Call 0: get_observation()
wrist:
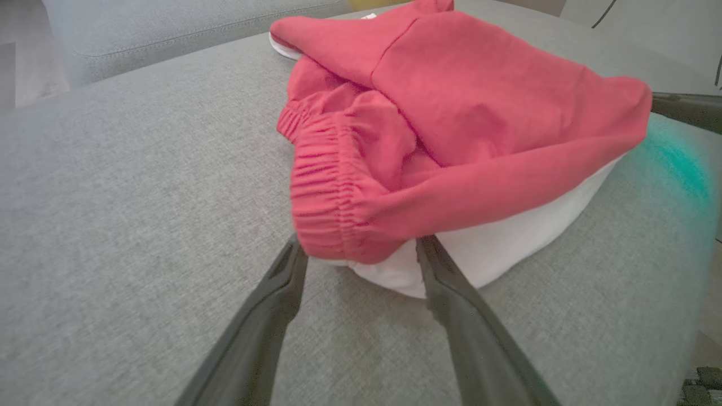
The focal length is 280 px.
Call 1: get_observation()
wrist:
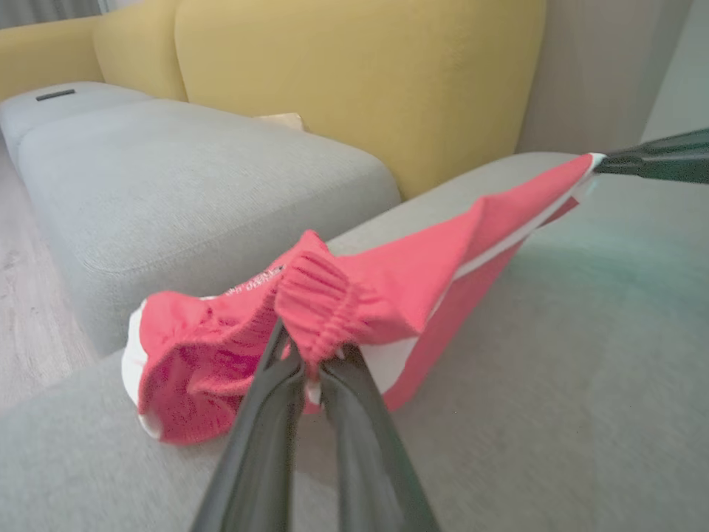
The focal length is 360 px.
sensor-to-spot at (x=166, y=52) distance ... 128 cm
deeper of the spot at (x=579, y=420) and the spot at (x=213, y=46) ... the spot at (x=213, y=46)
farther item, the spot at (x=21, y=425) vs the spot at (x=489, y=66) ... the spot at (x=489, y=66)
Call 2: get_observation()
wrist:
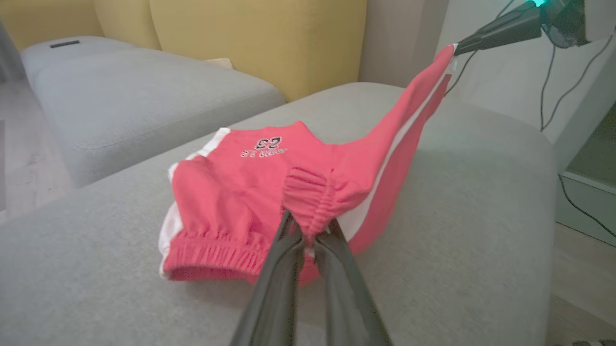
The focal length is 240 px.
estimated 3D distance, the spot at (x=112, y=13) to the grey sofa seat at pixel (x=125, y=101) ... 167 cm
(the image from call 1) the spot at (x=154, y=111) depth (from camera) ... 100 cm
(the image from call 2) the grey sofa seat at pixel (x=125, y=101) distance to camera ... 55 cm
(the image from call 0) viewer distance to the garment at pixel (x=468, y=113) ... 13 cm
